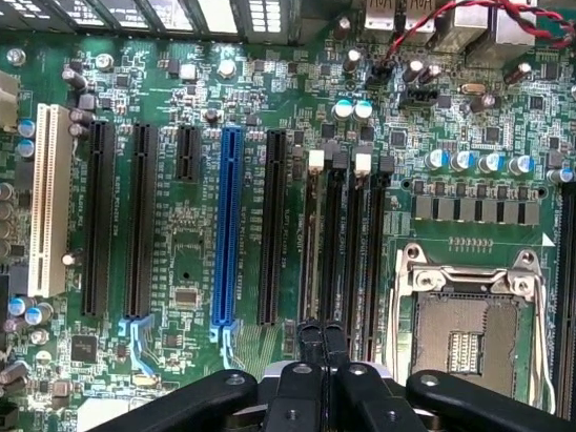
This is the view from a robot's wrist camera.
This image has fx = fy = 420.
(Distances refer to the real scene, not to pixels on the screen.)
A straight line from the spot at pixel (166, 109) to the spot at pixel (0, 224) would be 93 mm long.
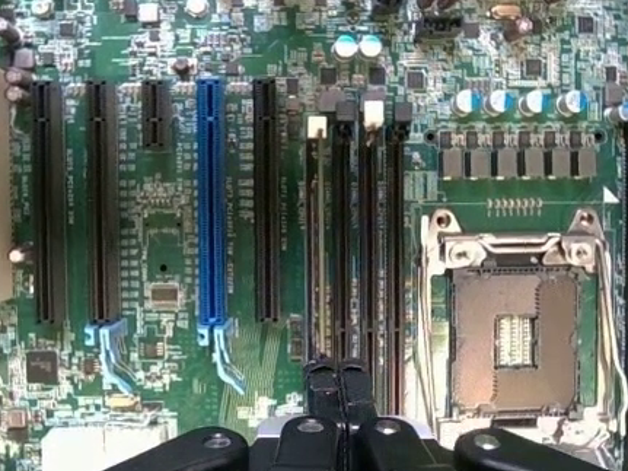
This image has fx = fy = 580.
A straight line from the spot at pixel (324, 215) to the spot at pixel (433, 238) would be 43 mm long.
